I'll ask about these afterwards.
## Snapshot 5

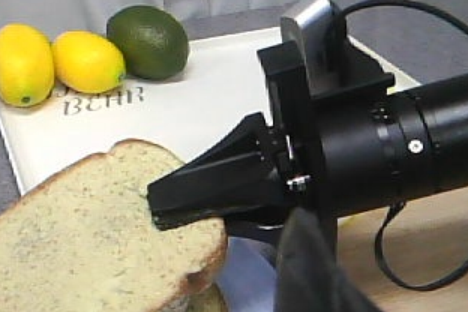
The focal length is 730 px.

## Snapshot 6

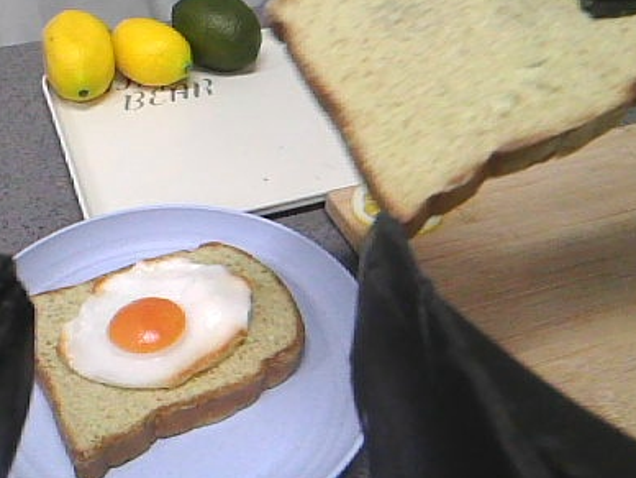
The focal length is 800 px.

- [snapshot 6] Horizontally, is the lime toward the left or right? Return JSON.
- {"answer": "left"}
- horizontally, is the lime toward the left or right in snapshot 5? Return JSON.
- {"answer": "left"}
